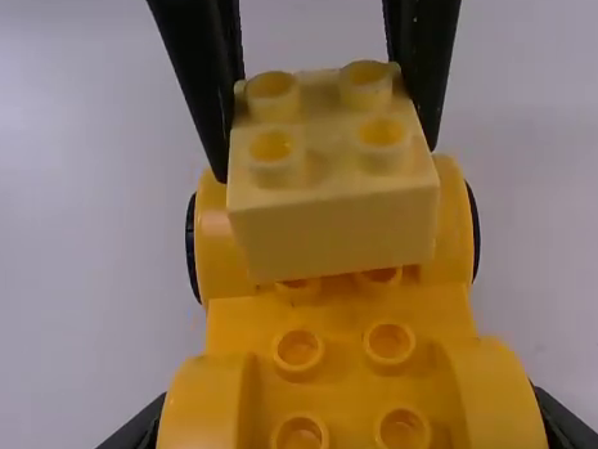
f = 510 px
(1) The gripper tips — how far from the block at pixel x=333, y=176? Measure in cm.
Solution: 4.6
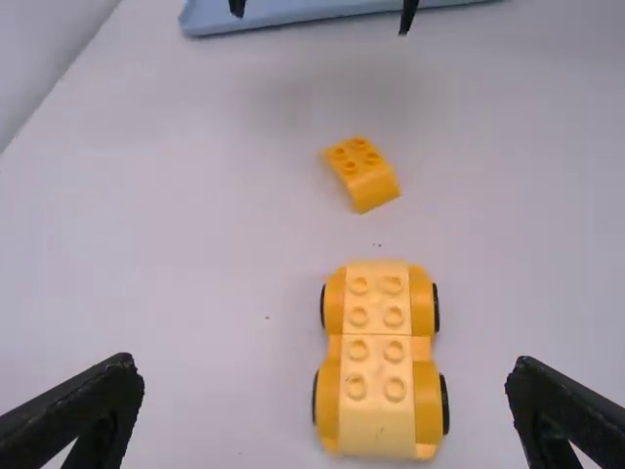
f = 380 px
(2) The gripper tips — how far from the yellow block at pixel x=369, y=181? Measure in cm.
Solution: 17.8
